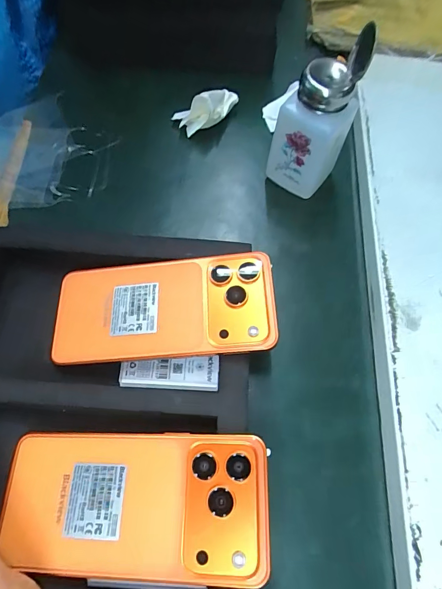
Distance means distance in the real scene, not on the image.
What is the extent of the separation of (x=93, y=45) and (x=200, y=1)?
16.5 centimetres

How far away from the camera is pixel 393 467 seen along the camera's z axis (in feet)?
0.78

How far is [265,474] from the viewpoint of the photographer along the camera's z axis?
210mm

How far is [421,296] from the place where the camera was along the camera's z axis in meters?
0.29

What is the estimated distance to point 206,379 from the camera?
26.7 centimetres

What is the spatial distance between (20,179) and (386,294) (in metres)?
0.34

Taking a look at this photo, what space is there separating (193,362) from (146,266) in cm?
8.2

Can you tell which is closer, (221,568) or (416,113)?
(221,568)

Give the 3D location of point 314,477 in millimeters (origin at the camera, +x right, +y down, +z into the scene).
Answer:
(66, 128, 252)

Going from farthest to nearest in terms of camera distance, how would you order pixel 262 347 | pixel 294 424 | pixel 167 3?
pixel 167 3, pixel 294 424, pixel 262 347

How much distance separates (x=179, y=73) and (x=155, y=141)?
121 mm

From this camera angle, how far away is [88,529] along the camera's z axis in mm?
211

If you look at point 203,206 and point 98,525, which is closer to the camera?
point 98,525

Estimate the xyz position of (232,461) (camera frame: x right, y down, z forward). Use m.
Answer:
(0.007, 0.099, 0.213)

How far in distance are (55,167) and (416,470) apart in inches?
15.38

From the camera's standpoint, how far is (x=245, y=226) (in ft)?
1.09

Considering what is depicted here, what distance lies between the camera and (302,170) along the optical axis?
0.32 metres

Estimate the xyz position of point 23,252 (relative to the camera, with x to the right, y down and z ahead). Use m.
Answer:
(-0.155, -0.033, 0.282)

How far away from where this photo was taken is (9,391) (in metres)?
0.24

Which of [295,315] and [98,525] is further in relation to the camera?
[295,315]

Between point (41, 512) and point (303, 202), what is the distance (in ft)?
1.04

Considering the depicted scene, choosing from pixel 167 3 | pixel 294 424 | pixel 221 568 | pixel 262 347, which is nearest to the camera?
pixel 221 568

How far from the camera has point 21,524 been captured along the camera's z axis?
0.705 feet
